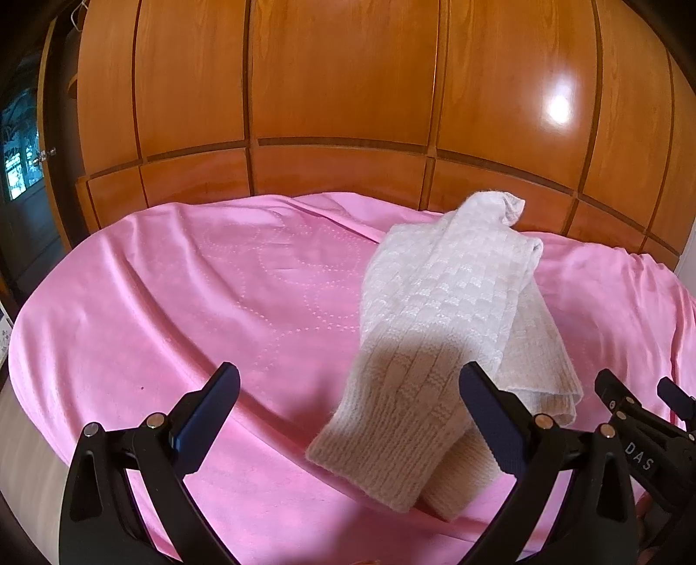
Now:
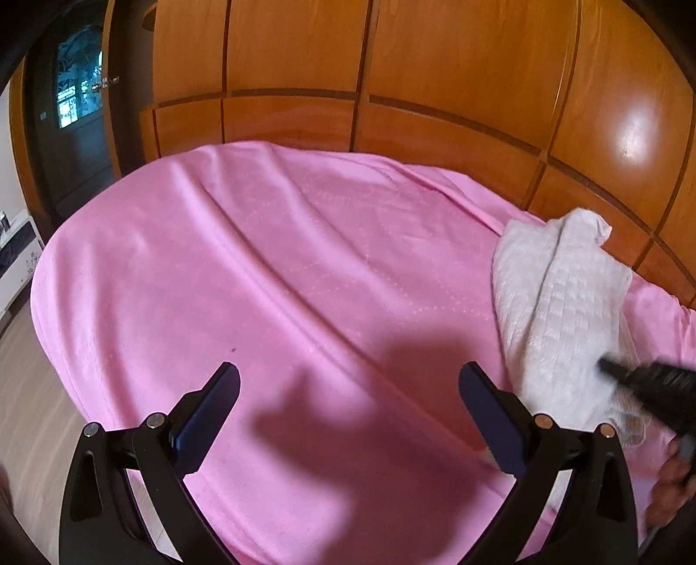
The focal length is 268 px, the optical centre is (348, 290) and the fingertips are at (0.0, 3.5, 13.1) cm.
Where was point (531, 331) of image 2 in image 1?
[373, 336]
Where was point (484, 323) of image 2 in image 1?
[349, 335]
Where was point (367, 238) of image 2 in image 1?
[245, 280]
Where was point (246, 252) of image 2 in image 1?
[153, 312]
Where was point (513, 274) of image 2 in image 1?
[376, 282]
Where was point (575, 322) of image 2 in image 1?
[436, 317]
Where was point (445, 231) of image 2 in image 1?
[320, 256]
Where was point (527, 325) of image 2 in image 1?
[372, 331]
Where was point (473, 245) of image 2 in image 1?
[347, 262]
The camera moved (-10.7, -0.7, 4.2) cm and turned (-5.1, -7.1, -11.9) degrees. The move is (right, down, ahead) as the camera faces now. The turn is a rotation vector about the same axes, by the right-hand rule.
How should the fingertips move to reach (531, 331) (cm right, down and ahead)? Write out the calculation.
Match in image 1: (373, 336)
Lens distortion: too large to triangulate
Depth ≈ 18.1 cm
Right of the camera ≈ 15.0 cm
Down from the camera ≈ 3.4 cm
Offset = (right, down, depth) − fingertips = (15.0, 3.4, 18.1) − (0.0, 3.5, 13.1) = (15.0, -0.1, 5.0) cm
Is that point where the fingertips would close? no
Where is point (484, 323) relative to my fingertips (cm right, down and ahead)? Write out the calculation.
Match in image 1: (349, 335)
Lens distortion: too large to triangulate
Depth ≈ 23.7 cm
Right of the camera ≈ 13.3 cm
Down from the camera ≈ 3.2 cm
Offset = (right, down, depth) − fingertips = (13.3, 3.2, 23.7) − (0.0, 3.5, 13.1) = (13.3, -0.3, 10.6) cm
Is that point where the fingertips would close? no
